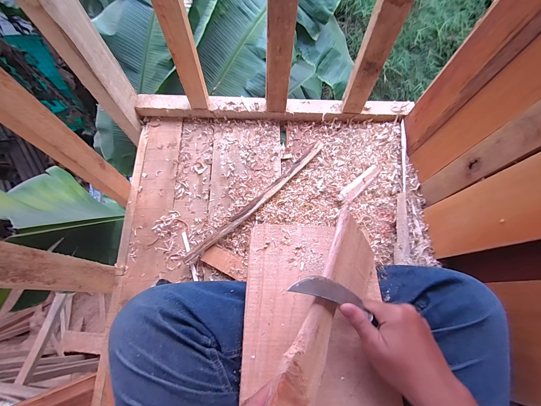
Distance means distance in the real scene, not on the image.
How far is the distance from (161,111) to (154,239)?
1.088ft

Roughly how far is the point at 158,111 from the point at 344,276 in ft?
1.98

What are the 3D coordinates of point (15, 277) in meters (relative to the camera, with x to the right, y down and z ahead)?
(-0.331, 0.096, 0.317)

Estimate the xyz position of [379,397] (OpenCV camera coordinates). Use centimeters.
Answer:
(13.6, 24.2, 30.4)

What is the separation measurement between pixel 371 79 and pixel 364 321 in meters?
0.52

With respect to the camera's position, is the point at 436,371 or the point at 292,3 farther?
the point at 292,3

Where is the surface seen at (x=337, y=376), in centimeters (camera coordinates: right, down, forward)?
(8.4, 21.8, 30.7)

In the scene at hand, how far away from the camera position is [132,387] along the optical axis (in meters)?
0.28

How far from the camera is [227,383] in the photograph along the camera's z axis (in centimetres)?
30.6

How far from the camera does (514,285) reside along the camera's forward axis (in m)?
0.36

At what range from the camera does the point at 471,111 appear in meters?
0.45

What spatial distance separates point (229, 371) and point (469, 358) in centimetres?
30.5

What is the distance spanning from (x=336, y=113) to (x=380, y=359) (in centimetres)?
56.6

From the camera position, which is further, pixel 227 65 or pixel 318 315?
pixel 227 65

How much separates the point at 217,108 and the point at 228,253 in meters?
0.37

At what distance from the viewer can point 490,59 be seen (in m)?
0.40

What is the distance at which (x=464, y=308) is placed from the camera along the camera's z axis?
1.069 feet

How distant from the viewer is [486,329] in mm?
317

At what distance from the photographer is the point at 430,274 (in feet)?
1.22

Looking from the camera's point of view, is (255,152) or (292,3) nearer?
(292,3)

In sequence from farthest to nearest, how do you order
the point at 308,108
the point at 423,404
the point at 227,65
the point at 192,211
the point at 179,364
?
the point at 227,65 > the point at 308,108 > the point at 192,211 > the point at 179,364 > the point at 423,404

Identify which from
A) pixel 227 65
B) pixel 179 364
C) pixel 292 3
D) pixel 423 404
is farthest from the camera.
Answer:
pixel 227 65

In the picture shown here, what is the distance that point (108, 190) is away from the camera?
0.52 metres
